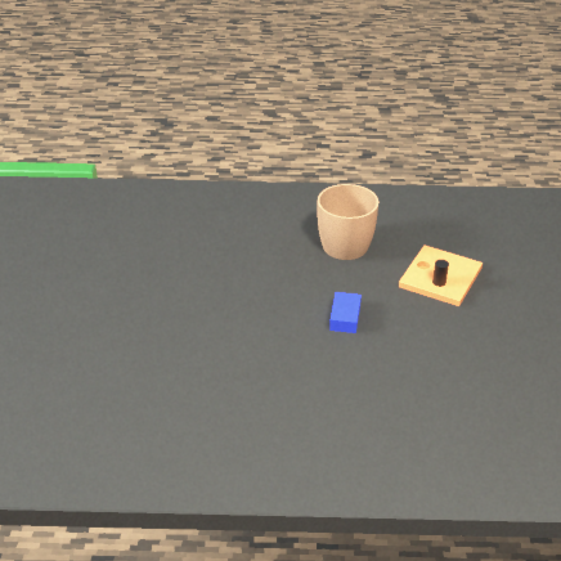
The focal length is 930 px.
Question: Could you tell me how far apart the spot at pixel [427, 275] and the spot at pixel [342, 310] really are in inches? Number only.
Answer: 5.5

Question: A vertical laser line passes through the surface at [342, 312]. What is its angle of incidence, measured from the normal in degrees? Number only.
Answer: 0

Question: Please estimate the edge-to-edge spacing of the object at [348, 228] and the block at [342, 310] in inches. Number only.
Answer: 3.3

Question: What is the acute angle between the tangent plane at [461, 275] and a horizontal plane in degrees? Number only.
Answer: 0

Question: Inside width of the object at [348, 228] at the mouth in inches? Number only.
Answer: 3.0

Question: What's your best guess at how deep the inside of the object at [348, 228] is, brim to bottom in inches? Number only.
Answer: 2.9

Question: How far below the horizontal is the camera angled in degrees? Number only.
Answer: 39

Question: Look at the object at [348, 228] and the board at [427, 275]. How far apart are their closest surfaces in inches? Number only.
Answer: 2.5

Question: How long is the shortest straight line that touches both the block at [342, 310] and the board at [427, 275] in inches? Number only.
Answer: 2.5

